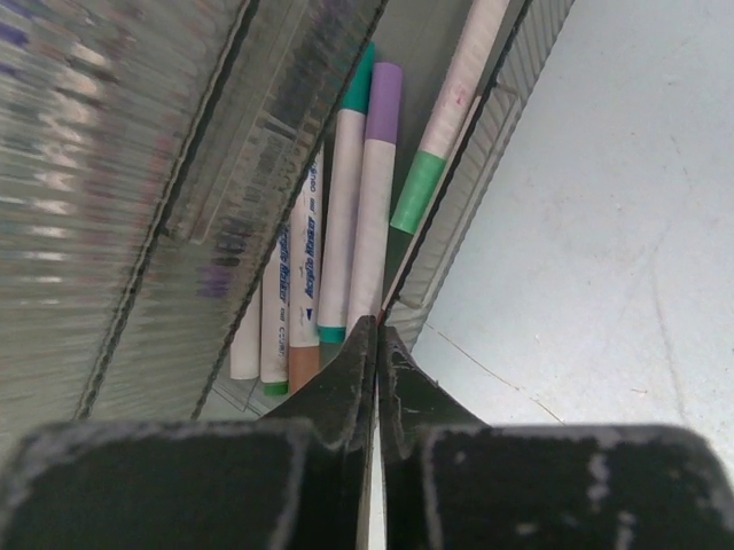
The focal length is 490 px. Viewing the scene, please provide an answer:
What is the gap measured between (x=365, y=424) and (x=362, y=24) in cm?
12.0

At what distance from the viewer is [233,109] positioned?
11.7cm

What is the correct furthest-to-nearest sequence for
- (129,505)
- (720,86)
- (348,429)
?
1. (720,86)
2. (348,429)
3. (129,505)

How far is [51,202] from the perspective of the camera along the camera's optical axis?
8.9 centimetres

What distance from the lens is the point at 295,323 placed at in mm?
203

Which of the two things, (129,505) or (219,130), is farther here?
(219,130)

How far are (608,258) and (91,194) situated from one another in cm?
16.3

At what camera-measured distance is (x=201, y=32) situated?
0.321 feet

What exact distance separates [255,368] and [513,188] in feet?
0.421

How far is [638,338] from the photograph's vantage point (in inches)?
6.83

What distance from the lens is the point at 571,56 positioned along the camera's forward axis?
7.12 inches

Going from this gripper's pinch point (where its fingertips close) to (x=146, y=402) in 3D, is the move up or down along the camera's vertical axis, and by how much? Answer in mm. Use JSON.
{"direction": "down", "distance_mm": 19}

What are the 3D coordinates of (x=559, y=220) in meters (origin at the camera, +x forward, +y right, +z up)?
(0.183, 0.072, 0.021)

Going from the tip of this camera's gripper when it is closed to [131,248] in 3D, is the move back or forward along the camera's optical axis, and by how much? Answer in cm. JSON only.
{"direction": "back", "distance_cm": 3.8}

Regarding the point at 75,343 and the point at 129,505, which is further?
the point at 75,343

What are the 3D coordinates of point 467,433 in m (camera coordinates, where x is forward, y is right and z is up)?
(0.034, 0.007, -0.011)

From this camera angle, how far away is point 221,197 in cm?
13.1

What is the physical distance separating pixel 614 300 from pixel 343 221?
10.6 cm

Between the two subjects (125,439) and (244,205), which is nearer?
(125,439)

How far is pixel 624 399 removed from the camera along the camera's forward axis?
17.5cm

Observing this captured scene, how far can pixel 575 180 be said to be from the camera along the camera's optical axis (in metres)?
0.181

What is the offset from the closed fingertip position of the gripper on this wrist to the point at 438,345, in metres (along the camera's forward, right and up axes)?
(0.051, 0.026, -0.011)

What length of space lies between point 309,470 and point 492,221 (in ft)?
0.545

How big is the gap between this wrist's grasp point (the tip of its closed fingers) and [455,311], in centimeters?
5.9

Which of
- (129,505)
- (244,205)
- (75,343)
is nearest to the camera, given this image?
(129,505)

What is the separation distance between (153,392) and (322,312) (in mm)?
72

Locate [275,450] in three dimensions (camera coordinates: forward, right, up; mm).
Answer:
(34, -6, -12)
